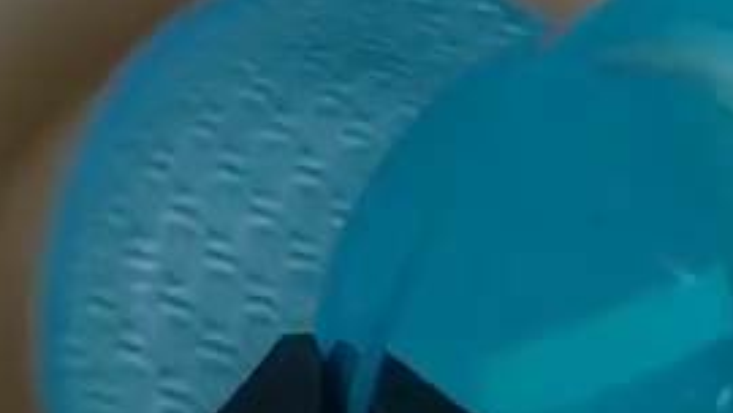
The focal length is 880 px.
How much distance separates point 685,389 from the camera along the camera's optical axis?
0.453 feet

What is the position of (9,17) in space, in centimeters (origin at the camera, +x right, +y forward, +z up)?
(-7.9, 18.7, 4.2)

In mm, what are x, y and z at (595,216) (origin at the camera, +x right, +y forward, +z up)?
(32, 132, -1)

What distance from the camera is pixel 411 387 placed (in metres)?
0.09

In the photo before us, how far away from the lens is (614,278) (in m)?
0.13

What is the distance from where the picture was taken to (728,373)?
14.2cm

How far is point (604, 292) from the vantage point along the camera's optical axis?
0.434 feet

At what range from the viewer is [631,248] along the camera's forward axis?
134mm

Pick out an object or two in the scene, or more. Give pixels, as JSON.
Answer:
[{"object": "light blue bowl", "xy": [183, 221]}]

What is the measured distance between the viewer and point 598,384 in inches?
5.19

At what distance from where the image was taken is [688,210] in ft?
0.45
